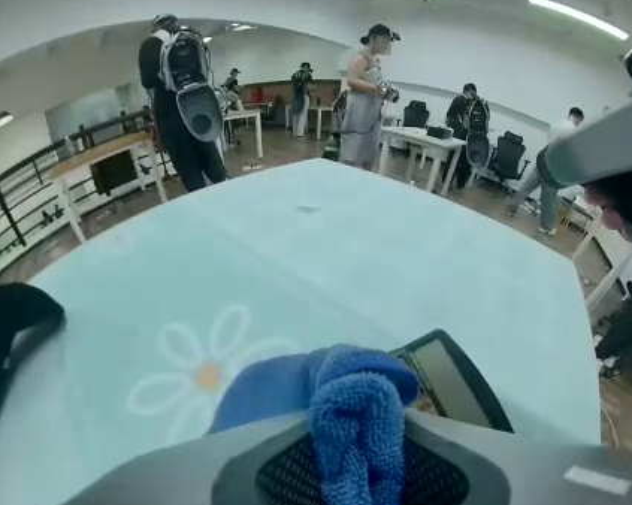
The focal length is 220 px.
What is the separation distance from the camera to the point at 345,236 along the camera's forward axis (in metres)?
0.349

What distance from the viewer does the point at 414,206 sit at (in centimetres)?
45.4

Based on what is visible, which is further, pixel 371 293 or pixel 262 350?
pixel 371 293

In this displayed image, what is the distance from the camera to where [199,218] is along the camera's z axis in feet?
1.317

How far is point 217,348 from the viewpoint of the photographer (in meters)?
0.195

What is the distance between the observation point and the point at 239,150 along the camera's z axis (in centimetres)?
403.0

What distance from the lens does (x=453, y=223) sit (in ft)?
1.332

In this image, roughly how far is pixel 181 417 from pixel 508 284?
424 mm

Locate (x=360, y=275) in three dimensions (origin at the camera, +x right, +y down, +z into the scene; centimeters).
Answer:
(5.5, 2.8, 27.5)

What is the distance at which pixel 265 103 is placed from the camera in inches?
239.95

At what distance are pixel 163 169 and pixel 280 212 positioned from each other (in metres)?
3.330

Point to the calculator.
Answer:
[460, 383]

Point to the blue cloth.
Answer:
[357,463]

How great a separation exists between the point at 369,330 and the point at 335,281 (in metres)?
0.079

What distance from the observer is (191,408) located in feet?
0.486

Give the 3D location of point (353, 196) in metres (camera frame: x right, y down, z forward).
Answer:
(0.078, -0.122, 0.483)

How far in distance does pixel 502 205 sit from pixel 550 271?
3419mm

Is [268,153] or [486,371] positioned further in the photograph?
[268,153]

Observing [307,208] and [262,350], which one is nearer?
[262,350]
